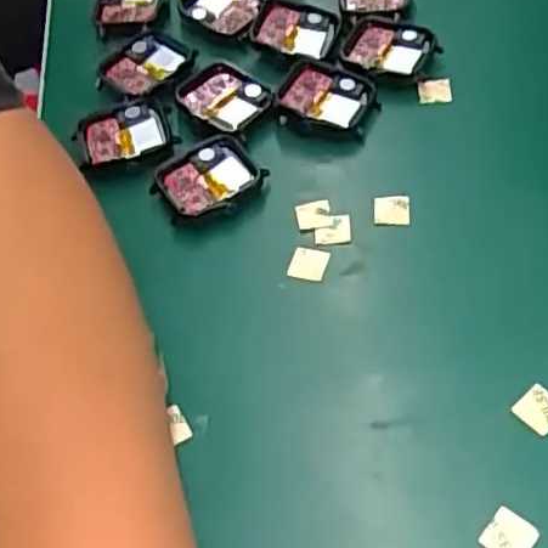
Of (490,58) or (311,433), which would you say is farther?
(490,58)

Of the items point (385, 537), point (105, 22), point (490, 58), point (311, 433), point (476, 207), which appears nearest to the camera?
point (385, 537)

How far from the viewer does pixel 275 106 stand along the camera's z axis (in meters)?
0.369

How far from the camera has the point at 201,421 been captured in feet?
0.973

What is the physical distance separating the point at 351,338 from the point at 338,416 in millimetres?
33

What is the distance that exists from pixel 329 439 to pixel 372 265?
0.263 ft

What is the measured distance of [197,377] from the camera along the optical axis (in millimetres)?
307

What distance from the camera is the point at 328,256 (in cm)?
32.9

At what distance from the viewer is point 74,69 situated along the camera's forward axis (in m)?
0.406

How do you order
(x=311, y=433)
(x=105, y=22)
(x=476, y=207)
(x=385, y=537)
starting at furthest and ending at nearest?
1. (x=105, y=22)
2. (x=476, y=207)
3. (x=311, y=433)
4. (x=385, y=537)

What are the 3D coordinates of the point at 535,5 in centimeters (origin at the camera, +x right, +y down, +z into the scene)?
(13.3, -13.6, 38.9)

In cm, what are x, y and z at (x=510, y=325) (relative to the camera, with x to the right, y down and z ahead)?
(9.6, 2.1, 30.8)

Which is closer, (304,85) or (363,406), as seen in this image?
(363,406)

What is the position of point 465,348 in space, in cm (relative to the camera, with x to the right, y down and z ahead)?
(7.7, 3.0, 30.3)

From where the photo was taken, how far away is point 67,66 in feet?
1.345

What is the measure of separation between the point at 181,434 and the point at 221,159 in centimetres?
13.2

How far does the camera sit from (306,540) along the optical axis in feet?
0.871

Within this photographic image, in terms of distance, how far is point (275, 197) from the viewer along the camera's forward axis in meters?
0.357

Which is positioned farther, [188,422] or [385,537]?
[188,422]

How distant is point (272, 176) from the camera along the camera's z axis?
14.12 inches

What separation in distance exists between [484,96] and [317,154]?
0.286 ft

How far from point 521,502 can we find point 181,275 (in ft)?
0.541

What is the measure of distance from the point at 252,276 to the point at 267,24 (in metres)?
0.143
